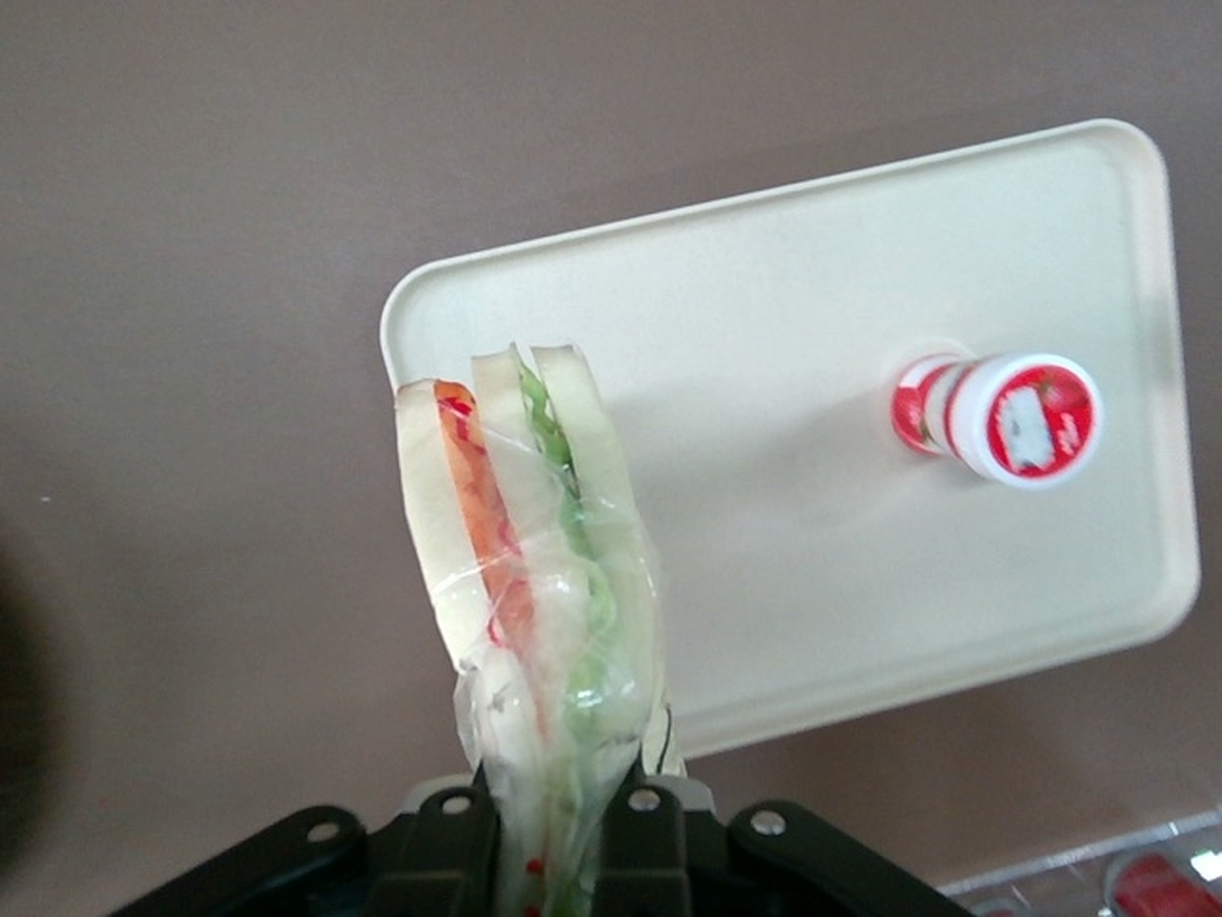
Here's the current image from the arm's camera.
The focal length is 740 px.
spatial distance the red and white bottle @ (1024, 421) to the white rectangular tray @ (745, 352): 123 mm
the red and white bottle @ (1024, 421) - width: 47 mm
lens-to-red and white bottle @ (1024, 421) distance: 271 mm
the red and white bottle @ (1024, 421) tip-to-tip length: 90 mm
